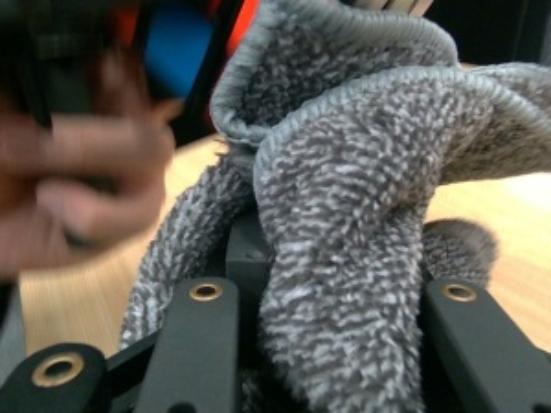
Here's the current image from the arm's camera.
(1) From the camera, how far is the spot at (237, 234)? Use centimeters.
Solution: 8.9 centimeters
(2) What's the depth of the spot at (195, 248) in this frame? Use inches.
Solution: 3.6 inches
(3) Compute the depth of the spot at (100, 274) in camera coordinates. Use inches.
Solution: 12.3 inches
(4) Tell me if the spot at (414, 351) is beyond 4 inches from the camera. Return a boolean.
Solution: False
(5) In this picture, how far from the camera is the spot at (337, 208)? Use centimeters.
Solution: 7.1 centimeters
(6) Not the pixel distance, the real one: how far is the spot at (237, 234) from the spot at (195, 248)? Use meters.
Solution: 0.011 meters
